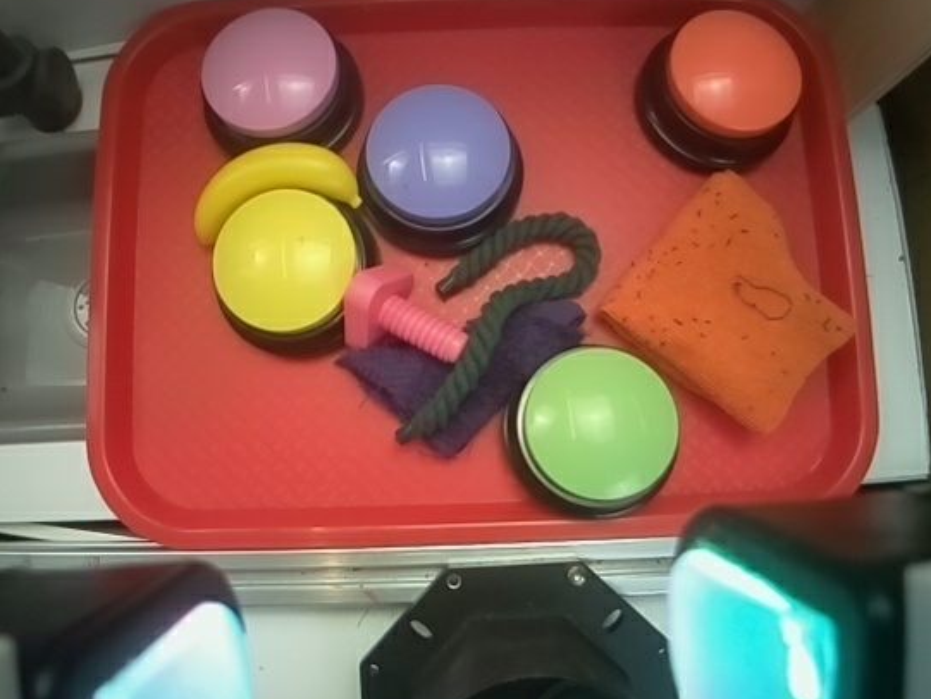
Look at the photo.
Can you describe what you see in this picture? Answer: I see a red tray holding five domed buttons in different colours, a yellow toy banana, a pink plastic bolt, a dark green rope, and an orange and a dark purple cloth, with parts of my gripper at the bottom of the view.
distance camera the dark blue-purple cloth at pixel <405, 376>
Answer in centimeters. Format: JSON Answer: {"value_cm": 29.5}
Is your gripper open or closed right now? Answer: My gripper is open, with its two fingers spread wide apart.
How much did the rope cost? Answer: I can't tell what the rope cost from a photo.
